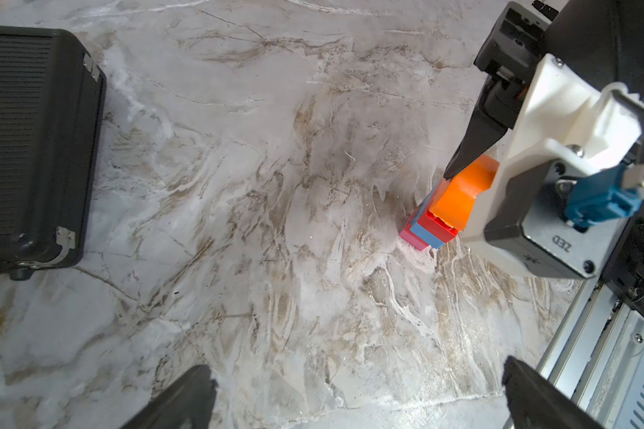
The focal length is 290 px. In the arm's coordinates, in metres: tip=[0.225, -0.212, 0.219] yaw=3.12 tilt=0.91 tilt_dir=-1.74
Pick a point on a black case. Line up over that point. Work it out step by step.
Black case: at (23, 78)
Going straight down, the gripper lands at: (317, 360)
Offset right in the picture ≈ -0.270 m
Offset up in the picture ≈ 0.210 m
Picture right, in the arm's axes = (cos(yaw), sin(yaw)) = (cos(3.12), sin(3.12)) = (-1.000, 0.022)
Picture up, in the arm's axes = (-sin(yaw), cos(yaw)) = (-0.022, -1.000)
Move = offset right × picture right + offset up × picture up = -0.270 × (-1.000, 0.022) + 0.210 × (-0.022, -1.000) = (0.265, -0.216) m
Goal = tip + move = (0.225, -0.212) + (0.265, -0.216) = (0.490, -0.428) m
Length of the move = √(0.265² + (-0.216)²) = 0.342 m
Lined up already (within 0.02 m)? 0.342 ≥ 0.02, so no
